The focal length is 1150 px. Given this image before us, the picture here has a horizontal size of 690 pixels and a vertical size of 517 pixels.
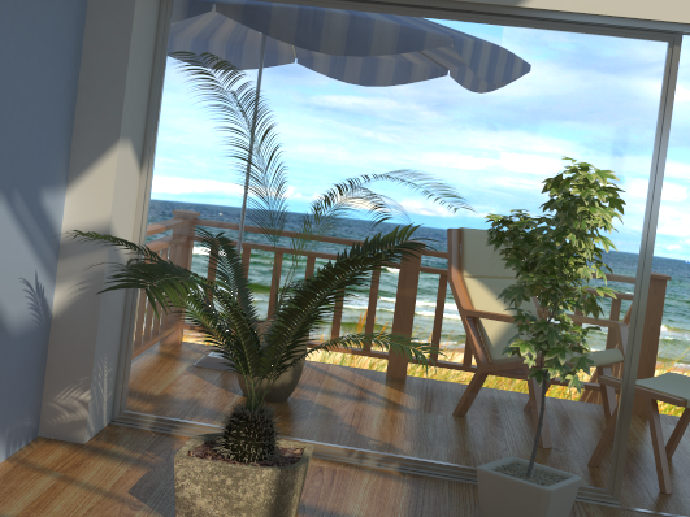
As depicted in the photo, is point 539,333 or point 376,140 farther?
point 376,140

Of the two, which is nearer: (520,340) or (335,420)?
(520,340)

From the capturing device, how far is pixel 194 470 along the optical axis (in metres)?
3.93

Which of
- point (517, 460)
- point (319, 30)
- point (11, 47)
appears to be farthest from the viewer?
point (319, 30)

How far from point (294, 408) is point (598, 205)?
1.74 meters

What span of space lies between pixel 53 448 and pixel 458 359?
173cm

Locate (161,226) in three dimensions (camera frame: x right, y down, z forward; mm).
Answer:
(-812, -140, 5066)

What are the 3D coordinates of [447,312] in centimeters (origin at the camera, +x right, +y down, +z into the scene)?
(43, 23, 500)

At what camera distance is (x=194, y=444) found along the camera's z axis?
4.12 meters

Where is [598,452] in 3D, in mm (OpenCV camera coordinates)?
(1053, 807, 5003)

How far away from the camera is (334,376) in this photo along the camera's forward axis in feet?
16.6

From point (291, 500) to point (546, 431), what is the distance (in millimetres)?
1417

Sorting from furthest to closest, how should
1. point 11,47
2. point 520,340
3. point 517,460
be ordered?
point 517,460 > point 520,340 > point 11,47

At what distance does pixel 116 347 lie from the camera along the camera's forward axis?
198 inches

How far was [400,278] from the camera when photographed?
500 cm

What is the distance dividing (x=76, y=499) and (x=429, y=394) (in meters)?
1.65

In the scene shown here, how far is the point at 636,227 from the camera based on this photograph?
490 centimetres

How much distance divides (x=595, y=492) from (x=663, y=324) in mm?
6732

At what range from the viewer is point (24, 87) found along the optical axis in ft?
13.1

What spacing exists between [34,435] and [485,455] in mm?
1899

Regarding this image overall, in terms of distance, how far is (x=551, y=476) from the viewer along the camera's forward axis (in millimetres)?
4457

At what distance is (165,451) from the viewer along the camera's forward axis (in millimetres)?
4811

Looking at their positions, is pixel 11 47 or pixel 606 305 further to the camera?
pixel 606 305
